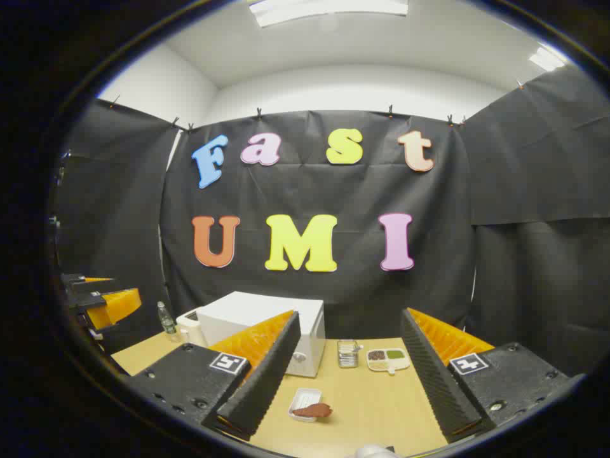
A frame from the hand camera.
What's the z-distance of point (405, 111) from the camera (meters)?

0.957 meters

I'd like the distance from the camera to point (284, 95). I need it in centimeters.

112.4 centimeters

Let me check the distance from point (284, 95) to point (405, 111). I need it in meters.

0.816 meters

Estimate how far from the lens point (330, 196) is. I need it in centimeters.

99.0 centimeters

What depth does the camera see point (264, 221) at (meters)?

1.035 meters

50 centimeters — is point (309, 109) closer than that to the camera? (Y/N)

N

